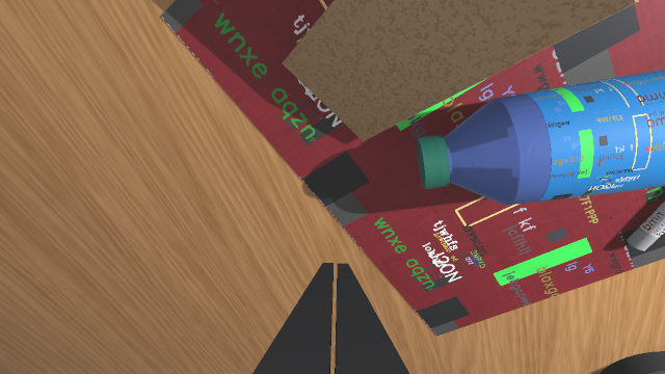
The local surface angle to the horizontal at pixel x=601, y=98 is 67 degrees.
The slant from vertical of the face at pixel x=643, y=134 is 63 degrees.
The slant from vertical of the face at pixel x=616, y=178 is 76 degrees.
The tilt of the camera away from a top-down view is 32 degrees.
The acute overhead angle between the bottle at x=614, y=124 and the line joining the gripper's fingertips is 12 degrees.
